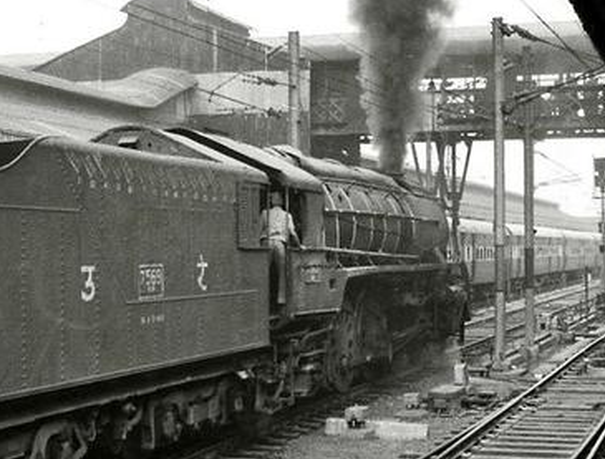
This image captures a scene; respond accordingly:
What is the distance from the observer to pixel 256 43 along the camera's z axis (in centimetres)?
3571

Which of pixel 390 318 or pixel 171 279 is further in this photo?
pixel 390 318

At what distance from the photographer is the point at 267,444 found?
1039cm

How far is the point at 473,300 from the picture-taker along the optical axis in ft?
104

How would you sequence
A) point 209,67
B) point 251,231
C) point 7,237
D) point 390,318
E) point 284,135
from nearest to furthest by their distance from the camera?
point 7,237 < point 251,231 < point 390,318 < point 284,135 < point 209,67

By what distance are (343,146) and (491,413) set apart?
69.9 ft

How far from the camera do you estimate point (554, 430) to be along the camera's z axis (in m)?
11.1

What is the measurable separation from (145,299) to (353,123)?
24.0m

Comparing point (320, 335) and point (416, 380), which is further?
point (416, 380)

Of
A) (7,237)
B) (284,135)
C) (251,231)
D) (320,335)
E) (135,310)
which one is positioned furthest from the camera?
(284,135)

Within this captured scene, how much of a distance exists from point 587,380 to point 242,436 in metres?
6.71

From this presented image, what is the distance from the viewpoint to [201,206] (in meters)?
9.09

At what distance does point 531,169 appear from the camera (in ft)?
62.7

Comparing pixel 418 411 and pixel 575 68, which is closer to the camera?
pixel 418 411

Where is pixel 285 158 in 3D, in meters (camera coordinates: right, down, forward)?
(-0.20, -0.87, 12.42)

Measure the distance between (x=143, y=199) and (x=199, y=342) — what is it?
1.59 metres

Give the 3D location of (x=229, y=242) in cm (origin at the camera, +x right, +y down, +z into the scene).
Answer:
(-69, 13, 963)

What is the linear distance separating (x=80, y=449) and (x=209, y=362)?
2134 mm

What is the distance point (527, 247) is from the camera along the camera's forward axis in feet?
53.3

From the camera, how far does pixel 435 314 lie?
17.5 metres

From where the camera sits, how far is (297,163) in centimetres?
1252

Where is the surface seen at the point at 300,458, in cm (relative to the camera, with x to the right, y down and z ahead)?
(-2, 222, 987)

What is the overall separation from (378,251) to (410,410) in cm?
277
